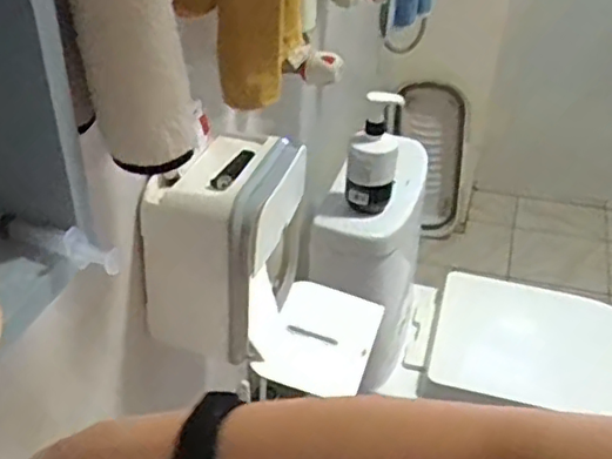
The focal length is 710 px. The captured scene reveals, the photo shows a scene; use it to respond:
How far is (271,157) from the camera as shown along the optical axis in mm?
823

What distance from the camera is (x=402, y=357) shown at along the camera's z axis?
140.4 centimetres

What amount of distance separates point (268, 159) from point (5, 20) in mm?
473

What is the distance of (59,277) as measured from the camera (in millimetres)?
408

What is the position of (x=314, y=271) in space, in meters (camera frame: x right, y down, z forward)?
(0.013, 0.071, 1.180)

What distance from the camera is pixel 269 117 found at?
1.365 m

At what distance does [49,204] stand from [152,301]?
40.4 centimetres

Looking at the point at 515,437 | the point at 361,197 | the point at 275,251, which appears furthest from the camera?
the point at 361,197

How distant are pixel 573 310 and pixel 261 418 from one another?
1.195 m

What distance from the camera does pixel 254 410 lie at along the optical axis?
14.58 inches

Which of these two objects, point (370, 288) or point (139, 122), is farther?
point (370, 288)

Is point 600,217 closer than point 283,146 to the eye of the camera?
No

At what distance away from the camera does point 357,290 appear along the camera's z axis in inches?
47.17

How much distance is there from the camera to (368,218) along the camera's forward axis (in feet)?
3.851

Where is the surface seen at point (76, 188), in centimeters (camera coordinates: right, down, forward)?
(-13.1, -2.3, 40.7)

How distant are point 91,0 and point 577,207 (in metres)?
2.361

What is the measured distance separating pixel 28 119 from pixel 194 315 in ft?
1.446

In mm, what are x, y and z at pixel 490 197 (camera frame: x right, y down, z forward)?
(613, -99, 2463)

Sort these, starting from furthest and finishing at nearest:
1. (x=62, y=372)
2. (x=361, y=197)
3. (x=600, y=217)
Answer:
1. (x=600, y=217)
2. (x=361, y=197)
3. (x=62, y=372)

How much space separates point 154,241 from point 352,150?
1.476 ft

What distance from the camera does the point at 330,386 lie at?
0.832 meters

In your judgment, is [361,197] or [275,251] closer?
[275,251]

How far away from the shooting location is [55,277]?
1.333 ft
